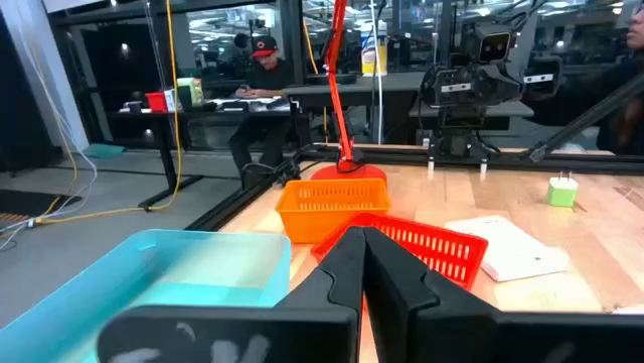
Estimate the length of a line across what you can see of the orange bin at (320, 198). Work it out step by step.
Real span ≈ 14.3 cm
Edge pixels: (279, 213), (388, 209)
Span in pixels = √((388 - 279)² + (213 - 209)²) = 109 px
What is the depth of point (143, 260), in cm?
37.7
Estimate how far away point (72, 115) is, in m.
4.319
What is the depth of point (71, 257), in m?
2.070
